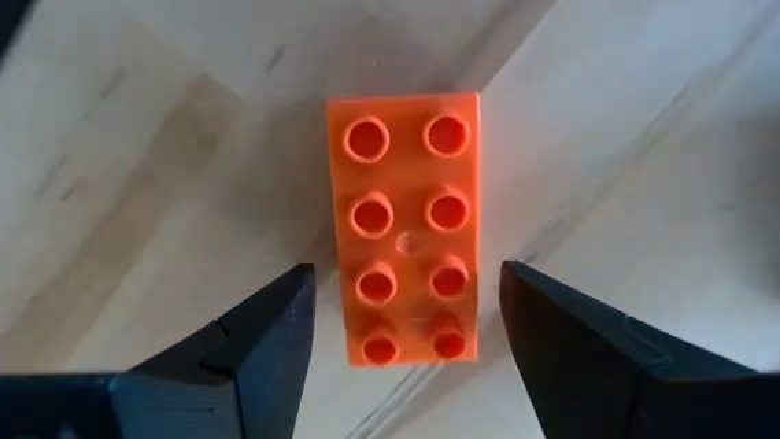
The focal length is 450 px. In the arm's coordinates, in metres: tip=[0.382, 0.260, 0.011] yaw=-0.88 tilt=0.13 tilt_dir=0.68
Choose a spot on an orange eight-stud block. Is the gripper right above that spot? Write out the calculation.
Orange eight-stud block: pixel (403, 225)
Going straight down, the gripper lands at: (414, 280)
Offset right in the image ≈ -0.003 m
Offset up in the image ≈ 0.017 m
Image right, in the arm's axes = (cos(yaw), sin(yaw)) = (cos(-0.88), sin(-0.88)) = (0.637, -0.771)
Image up, in the arm's axes = (-sin(yaw), cos(yaw)) = (0.771, 0.637)
Move = offset right · image right + offset up · image up = -0.003 · (0.637, -0.771) + 0.017 · (0.771, 0.637) = (0.011, 0.013) m
Goal = tip + move = (0.382, 0.260) + (0.011, 0.013) = (0.393, 0.273) m
Distance to move = √(0.011² + 0.013²) = 0.017 m
Lined up (within 0.02 m)? 0.017 < 0.02, so yes
